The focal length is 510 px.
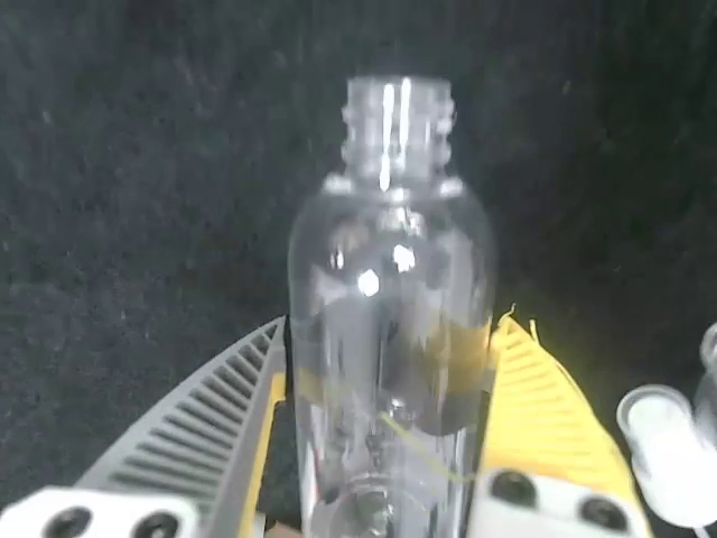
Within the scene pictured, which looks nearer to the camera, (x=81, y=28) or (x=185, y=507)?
(x=185, y=507)

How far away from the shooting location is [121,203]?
120 mm

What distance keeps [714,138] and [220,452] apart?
0.12m

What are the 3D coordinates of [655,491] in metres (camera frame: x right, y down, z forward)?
(0.089, 0.066, 0.146)

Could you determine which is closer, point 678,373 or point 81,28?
point 81,28

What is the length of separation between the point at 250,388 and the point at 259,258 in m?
0.04

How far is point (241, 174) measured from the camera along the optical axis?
117mm

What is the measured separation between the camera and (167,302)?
13.1 centimetres

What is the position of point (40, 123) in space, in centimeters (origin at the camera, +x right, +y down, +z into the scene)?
(-6.6, -3.0, 11.1)

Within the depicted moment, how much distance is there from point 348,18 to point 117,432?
0.422 ft

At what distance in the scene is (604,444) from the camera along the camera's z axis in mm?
88

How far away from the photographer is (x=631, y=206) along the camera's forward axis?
0.12m

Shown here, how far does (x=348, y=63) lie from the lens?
10.7cm

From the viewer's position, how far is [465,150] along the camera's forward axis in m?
0.12

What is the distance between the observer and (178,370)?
5.55 inches

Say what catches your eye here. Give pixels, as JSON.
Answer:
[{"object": "bottle", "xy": [390, 279]}]

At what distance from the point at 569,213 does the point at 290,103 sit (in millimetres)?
70

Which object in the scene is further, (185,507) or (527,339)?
(527,339)
